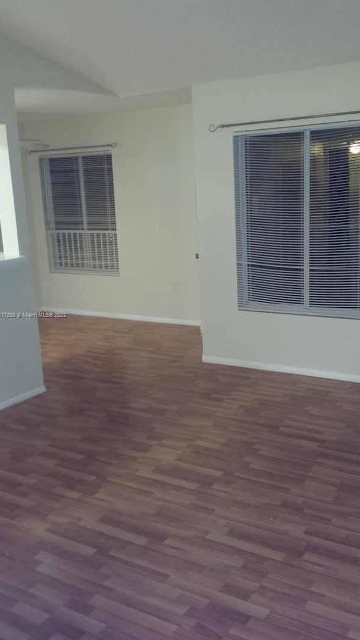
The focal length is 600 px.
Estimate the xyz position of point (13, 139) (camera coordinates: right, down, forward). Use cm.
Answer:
(-117, -126, 417)

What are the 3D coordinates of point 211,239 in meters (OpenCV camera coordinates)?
(0.26, -0.66, 4.89)

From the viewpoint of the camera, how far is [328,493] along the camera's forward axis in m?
2.93

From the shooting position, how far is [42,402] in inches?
174

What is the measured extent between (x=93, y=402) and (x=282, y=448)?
1515mm

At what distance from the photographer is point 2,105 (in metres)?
4.04

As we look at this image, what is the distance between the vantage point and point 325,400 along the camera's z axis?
412 centimetres

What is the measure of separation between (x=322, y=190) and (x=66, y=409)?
2.43 metres

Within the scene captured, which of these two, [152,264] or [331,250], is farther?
[152,264]

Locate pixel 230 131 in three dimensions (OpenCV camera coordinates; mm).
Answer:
(390, -1456, 4604)

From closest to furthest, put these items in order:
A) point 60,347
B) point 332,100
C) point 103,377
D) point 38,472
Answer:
point 38,472
point 332,100
point 103,377
point 60,347

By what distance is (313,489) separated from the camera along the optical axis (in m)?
2.97

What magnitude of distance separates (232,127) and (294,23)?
112 centimetres

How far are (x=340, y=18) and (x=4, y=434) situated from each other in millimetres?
3250

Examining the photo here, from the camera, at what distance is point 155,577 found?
2.37 m

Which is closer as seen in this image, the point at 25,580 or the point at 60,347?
the point at 25,580

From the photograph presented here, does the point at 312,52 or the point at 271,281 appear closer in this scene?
the point at 312,52

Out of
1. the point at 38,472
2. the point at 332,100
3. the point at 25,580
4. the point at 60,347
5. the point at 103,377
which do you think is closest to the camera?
the point at 25,580

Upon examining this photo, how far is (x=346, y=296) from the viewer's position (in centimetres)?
440

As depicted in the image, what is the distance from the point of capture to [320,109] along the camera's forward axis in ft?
13.7

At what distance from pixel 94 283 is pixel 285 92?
140 inches

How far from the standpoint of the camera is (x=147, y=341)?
5.92 meters

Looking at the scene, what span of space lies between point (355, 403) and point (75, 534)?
7.14ft
